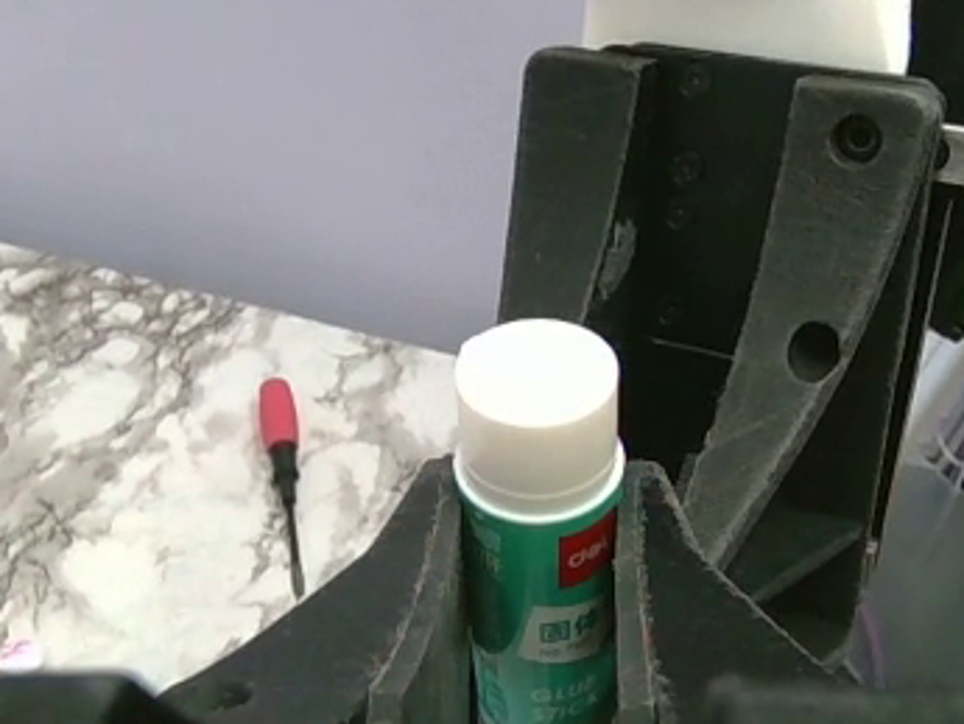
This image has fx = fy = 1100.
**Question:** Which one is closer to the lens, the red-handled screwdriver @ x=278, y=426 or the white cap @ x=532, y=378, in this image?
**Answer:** The white cap

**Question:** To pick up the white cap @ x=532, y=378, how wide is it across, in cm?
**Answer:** 1.7 centimetres

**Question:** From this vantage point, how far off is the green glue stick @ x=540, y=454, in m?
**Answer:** 0.115 metres

